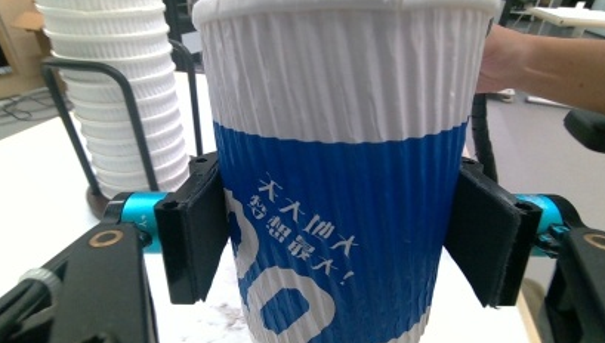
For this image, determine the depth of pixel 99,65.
7.8 in

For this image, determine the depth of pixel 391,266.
2.8 in

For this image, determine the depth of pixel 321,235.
2.7 in

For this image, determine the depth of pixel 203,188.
3.0 in

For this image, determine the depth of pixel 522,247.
2.7 in

